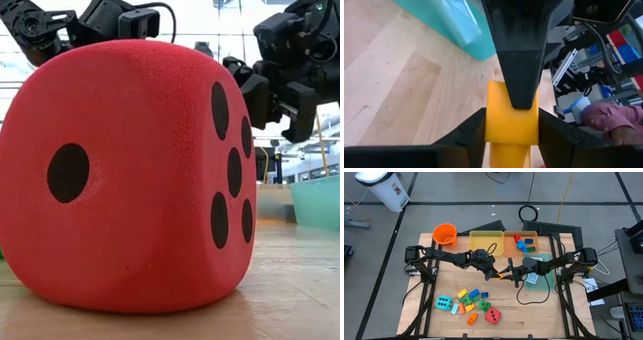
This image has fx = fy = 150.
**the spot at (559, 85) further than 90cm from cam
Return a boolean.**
false

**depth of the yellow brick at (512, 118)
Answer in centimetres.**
8.9cm

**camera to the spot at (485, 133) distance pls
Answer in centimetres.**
8.9cm

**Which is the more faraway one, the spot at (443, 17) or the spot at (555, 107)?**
the spot at (555, 107)

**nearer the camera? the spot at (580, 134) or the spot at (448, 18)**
the spot at (580, 134)

